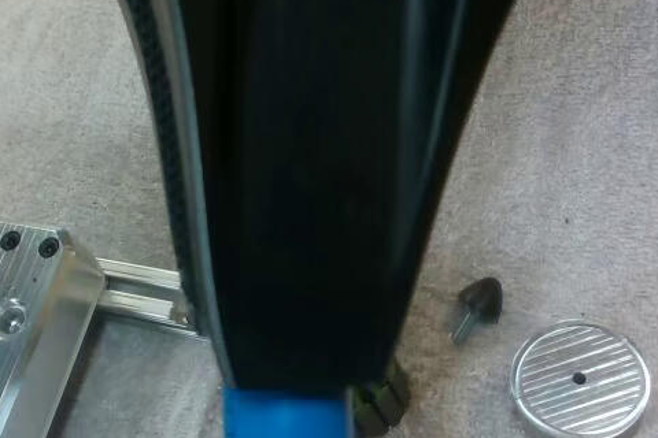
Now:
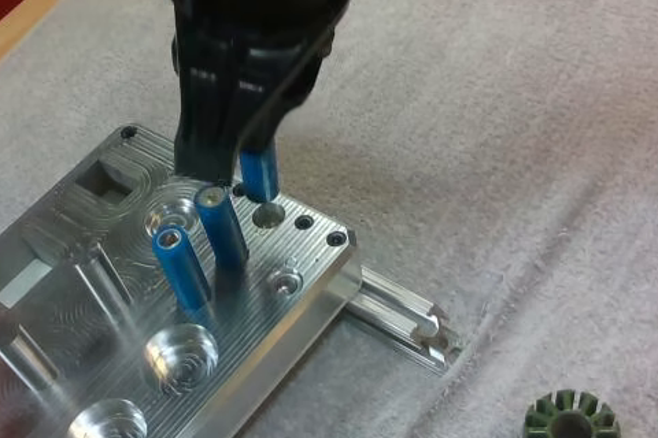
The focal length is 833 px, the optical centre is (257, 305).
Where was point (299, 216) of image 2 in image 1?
[3, 235]
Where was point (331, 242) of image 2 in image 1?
[45, 254]
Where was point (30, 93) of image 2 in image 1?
out of view
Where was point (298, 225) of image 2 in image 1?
[4, 246]
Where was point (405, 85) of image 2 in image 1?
[95, 34]
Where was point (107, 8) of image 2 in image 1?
out of view
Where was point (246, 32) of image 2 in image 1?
out of view
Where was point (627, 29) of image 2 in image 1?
out of view
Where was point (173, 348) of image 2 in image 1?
out of view
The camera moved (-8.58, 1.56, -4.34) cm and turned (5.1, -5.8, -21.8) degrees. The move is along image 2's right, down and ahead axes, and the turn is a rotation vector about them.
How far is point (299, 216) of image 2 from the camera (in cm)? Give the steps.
Same point in image 1: (3, 235)
Lens distortion: small
Corrected for the turn = (3, 235) rotated by (-5.1, 5.8, 21.8) degrees = (121, 237)
Shift in x = 121 - 299 = -178 px
Pixels from centre = 121 - 257 = -136 px
Depth = (focal length × move right - pixels from centre × move ahead) / shift = (833 × (-8.58) - (-136) × (-4.34)) / (-178) = (-7147.14 - 590.24) / (-178) = -7737.38 / (-178) = 43.5 cm
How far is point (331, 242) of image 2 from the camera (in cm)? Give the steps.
Same point in image 1: (45, 254)
Lens distortion: small
Corrected for the turn = (45, 254) rotated by (-5.1, 5.8, 21.8) degrees = (151, 269)
Shift in x = 151 - 331 = -180 px
Pixels from centre = 151 - 257 = -106 px
Depth = (focal length × move right - pixels from centre × move ahead) / shift = (833 × (-8.58) - (-106) × (-4.34)) / (-180) = (-7147.14 - 460.04) / (-180) = -7607.18 / (-180) = 42.3 cm
